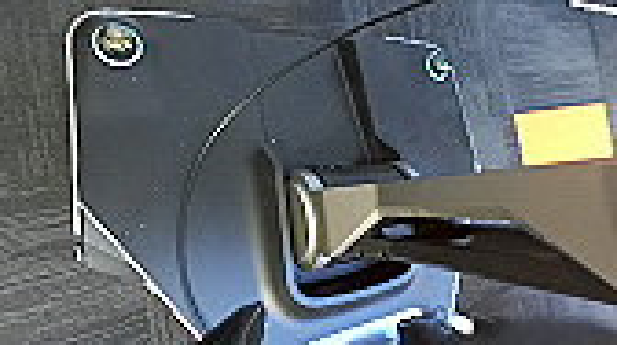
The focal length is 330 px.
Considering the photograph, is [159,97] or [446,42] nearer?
[159,97]

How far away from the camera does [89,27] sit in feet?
1.342

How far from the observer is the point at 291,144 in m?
0.562

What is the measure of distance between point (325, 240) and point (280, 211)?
86 millimetres

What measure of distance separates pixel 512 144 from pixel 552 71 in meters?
0.431

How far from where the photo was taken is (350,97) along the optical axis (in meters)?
0.614

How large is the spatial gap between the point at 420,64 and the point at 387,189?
47.6 centimetres

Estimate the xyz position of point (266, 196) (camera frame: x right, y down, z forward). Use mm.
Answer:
(-54, 21, 474)

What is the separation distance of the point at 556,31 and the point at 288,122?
1.388 metres

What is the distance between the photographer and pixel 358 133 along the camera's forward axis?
612 millimetres

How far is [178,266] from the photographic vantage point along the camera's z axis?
421mm

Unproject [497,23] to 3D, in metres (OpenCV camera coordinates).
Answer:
(0.704, -0.575, 1.190)

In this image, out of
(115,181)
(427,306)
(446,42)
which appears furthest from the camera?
(446,42)

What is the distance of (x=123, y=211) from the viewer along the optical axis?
0.406 m

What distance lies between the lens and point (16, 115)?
588mm

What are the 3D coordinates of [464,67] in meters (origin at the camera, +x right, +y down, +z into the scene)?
(0.541, -0.384, 1.105)

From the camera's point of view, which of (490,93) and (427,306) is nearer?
(427,306)

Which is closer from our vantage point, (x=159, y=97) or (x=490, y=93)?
(x=159, y=97)

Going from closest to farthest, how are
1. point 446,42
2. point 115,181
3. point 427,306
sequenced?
point 115,181 < point 427,306 < point 446,42

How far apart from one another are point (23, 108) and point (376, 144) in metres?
0.641

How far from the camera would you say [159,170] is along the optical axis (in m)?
0.432

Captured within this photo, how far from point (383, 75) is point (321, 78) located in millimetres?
127

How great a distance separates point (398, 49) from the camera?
64.2 cm
